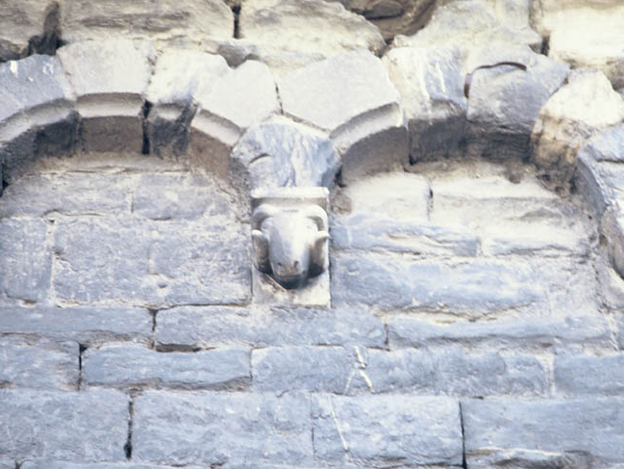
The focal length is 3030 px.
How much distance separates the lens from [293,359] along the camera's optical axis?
9.49m

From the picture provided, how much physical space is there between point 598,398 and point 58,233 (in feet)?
6.44

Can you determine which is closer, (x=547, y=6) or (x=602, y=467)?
(x=602, y=467)

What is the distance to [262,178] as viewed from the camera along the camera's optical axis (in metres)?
10.0

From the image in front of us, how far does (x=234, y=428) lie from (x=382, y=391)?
50 centimetres

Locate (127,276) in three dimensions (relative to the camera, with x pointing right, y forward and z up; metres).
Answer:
(-0.61, 9.96, -0.14)

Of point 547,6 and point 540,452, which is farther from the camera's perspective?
point 547,6

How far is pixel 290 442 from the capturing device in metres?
9.16

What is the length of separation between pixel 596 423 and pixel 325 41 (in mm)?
2362

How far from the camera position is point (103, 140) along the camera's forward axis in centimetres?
1063

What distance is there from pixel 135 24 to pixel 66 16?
0.84ft

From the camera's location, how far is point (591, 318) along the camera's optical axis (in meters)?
9.83

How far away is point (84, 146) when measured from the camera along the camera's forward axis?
10.7 metres

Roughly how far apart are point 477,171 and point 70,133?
1.45 metres

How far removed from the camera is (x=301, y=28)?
11171 mm

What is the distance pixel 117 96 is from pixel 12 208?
548mm

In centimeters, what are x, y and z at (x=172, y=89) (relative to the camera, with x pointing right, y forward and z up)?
(-48, 1053, 50)

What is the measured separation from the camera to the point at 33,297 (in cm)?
983

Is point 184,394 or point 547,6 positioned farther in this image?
point 547,6

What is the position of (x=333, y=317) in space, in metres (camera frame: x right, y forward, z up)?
(0.07, 9.66, -0.26)

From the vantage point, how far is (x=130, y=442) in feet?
30.1
